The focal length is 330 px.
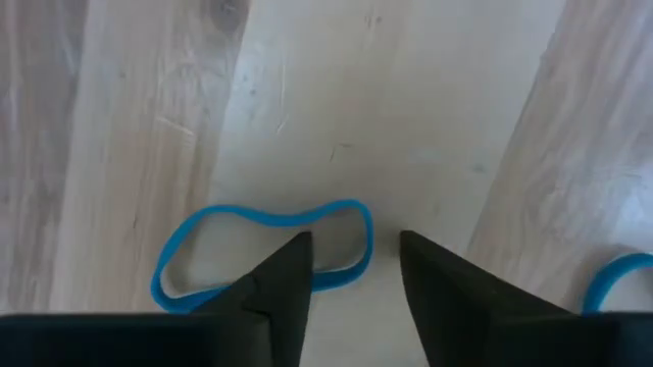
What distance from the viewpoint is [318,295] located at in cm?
11.0

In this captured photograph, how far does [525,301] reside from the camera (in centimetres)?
6.2

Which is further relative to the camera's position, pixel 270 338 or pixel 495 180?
pixel 495 180

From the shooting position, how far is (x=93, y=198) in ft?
0.323

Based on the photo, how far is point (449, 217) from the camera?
10.7cm

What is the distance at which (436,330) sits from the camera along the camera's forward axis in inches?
3.08

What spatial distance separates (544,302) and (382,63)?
0.232 feet

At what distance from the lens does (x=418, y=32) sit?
0.093 metres

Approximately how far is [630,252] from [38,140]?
0.193 m

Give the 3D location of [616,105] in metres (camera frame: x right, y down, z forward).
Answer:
(0.089, -0.025, 0.101)

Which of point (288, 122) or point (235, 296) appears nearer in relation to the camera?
point (235, 296)

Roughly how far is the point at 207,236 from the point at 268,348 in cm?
5.7

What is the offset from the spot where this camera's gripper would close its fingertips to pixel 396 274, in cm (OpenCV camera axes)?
(1.2, 1.0, 0.1)

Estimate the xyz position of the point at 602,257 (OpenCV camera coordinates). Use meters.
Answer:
(0.095, 0.025, 0.113)

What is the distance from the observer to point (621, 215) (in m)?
0.110

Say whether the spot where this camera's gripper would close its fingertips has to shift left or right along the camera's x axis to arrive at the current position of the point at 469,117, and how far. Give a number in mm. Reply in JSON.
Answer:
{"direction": "right", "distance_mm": 33}

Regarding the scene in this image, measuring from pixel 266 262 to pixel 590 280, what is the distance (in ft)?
0.374

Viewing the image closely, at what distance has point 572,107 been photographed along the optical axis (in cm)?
10.1

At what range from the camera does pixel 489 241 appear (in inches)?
4.31

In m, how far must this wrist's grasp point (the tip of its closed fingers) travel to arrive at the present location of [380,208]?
0.014

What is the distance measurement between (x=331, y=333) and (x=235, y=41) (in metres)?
0.098

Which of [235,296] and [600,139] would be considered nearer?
[235,296]

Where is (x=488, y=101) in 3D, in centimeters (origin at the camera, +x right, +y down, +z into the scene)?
(4.8, -2.6, 9.9)

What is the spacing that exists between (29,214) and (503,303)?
12.9 centimetres

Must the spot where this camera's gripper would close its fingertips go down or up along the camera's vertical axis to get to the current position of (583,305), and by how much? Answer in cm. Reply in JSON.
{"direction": "down", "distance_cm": 2.3}
